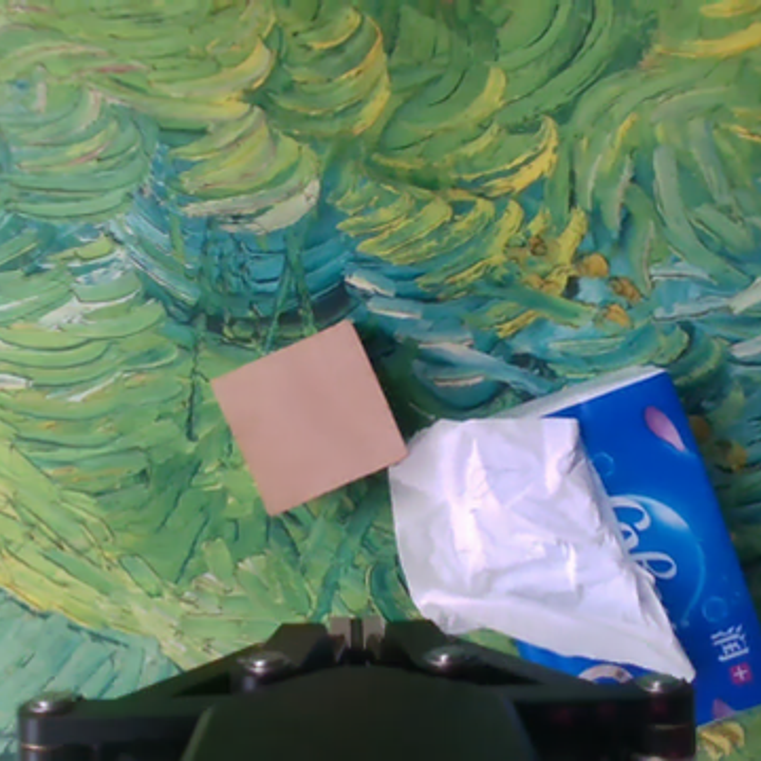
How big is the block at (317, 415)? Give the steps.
Physical size ≈ 5.9 cm
Opposite edges: (239, 450), (378, 388)
Size in the image = √((378 - 239)² + (450 - 388)²) = 152 px
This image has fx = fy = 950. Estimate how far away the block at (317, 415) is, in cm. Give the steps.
Depth = focal length × physical size / size in the image = 950 × 5.9 / 152 = 36.9 cm
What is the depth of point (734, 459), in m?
0.432
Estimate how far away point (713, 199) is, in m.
0.423
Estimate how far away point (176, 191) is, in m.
0.421
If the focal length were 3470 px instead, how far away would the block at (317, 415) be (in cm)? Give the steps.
Depth = focal length × physical size / size in the image = 3470 × 5.9 / 152 = 134.7 cm
